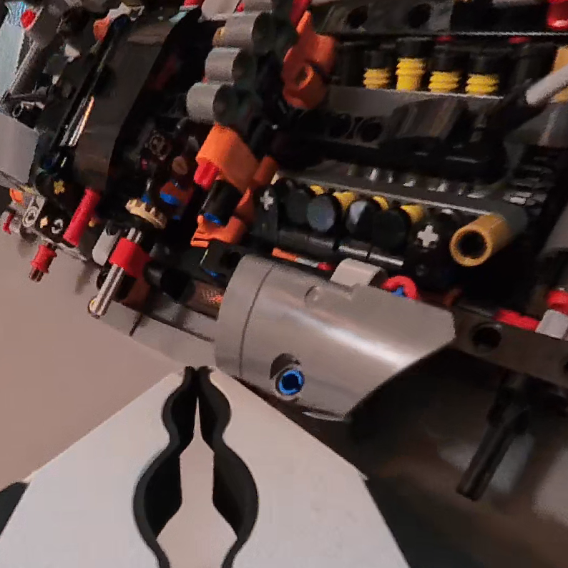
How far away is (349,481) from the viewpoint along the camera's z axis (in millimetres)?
92

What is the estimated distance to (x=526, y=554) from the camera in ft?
0.382

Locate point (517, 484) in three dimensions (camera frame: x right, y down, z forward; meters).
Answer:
(0.049, 0.044, 0.124)

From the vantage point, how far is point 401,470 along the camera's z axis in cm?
13.5

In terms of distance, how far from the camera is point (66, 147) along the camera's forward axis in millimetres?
179

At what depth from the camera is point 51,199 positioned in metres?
0.181

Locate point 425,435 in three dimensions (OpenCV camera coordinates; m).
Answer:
(0.033, 0.037, 0.137)

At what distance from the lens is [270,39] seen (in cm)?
14.0

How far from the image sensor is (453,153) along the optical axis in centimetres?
12.9

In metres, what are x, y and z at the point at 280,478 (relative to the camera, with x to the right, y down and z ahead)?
(0.000, 0.033, 0.091)

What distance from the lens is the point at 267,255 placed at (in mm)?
136

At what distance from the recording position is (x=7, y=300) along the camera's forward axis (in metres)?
0.231
